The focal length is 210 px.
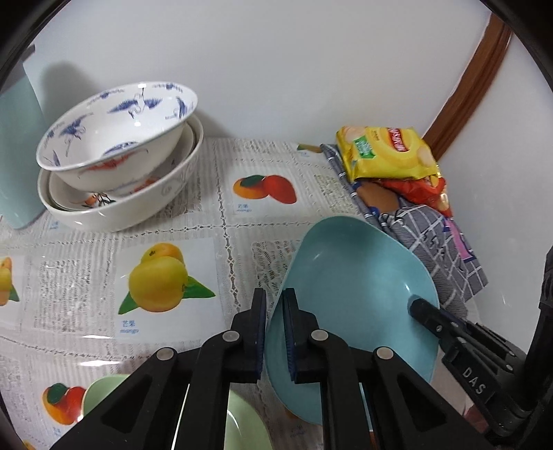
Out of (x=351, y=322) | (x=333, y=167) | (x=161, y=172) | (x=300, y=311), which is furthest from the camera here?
(x=333, y=167)

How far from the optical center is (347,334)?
0.486 feet

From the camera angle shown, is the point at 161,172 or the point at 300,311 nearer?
the point at 300,311

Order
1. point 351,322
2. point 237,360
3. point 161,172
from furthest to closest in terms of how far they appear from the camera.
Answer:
point 161,172 → point 351,322 → point 237,360

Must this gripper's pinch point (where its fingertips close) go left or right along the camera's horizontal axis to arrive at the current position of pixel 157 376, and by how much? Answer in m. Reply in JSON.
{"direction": "left", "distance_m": 0.037}

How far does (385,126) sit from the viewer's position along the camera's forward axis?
0.387 m

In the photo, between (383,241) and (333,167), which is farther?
(333,167)

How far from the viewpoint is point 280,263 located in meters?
0.215

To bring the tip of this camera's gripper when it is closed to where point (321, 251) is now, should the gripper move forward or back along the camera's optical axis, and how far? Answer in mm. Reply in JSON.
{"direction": "forward", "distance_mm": 33}

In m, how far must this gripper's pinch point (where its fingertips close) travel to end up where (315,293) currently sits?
0.040

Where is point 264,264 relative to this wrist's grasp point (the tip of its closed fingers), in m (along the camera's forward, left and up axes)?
(0.079, 0.008, 0.011)

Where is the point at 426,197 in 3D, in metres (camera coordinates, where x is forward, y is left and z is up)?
(0.326, -0.297, 0.085)

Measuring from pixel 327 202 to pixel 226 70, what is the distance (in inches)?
9.59

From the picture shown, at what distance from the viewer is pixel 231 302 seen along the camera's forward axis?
0.590 ft

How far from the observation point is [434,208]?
32.9 centimetres

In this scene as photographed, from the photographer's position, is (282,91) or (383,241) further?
(282,91)

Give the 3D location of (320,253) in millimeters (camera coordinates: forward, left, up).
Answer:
(163, -37, -10)

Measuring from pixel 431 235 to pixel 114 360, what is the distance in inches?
16.49

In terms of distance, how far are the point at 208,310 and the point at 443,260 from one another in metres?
0.349

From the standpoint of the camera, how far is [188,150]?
0.184 meters

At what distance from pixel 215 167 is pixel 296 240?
145mm

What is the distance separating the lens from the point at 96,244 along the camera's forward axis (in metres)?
0.165

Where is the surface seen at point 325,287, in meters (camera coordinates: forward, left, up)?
(0.158, -0.040, -0.035)

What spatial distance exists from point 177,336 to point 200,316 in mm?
27

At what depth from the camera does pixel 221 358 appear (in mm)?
63

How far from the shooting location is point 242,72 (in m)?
0.233

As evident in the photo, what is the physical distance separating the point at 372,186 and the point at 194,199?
0.948 feet
